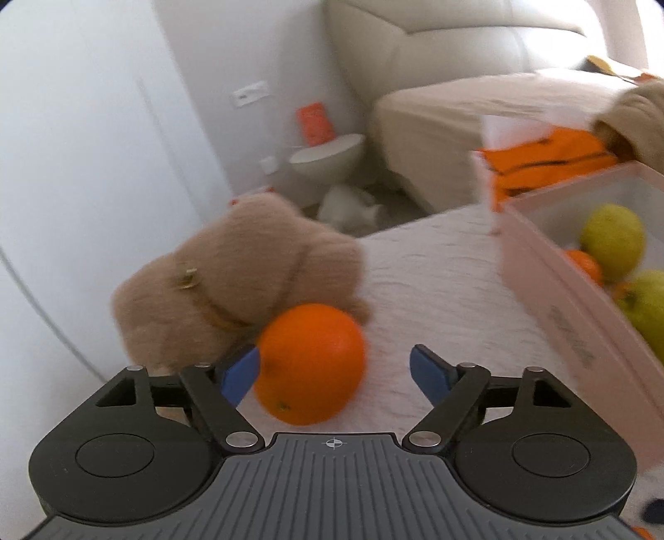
Input: How far does the spot at pixel (530, 243) lie from the point of view of this shot in mm? No need to be exact.
Output: 170 millimeters
Input: How far back from the lens is the spot at pixel (254, 275) in mm? No need to be exact.
Output: 198 millimeters
Input: From where this photo was taken, how far away is the spot at pixel (178, 319) in mm? No need to be exact.
Output: 193 millimeters
Input: what is distance of the spot at pixel (252, 112) to the camera
[mm] No need to be exact.
Output: 1311 millimeters
Input: What's the camera depth reading for the spot at pixel (198, 180) in mm? No need to be exact.
Output: 1148 millimeters
